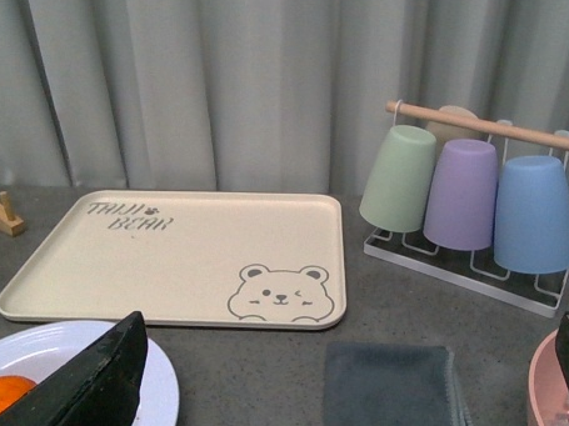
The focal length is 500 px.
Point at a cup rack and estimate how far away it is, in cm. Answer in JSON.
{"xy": [538, 294], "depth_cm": 56.2}
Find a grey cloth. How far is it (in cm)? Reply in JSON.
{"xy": [395, 412], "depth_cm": 42.2}
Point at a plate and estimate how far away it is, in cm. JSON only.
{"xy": [34, 352], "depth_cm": 45.1}
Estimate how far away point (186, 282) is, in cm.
58.7
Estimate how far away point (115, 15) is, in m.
0.666
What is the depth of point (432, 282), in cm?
58.9
